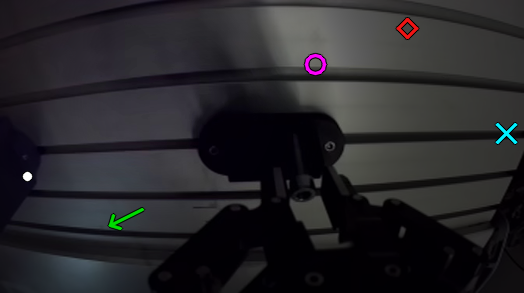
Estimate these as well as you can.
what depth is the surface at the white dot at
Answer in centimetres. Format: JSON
{"estimate_cm": 22.0}
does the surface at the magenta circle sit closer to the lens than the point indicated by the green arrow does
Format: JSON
{"estimate": true}
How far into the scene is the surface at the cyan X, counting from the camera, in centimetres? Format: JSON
{"estimate_cm": 21.8}
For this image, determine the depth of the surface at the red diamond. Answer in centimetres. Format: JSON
{"estimate_cm": 17.0}
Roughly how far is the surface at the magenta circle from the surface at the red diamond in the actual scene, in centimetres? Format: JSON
{"estimate_cm": 7.1}
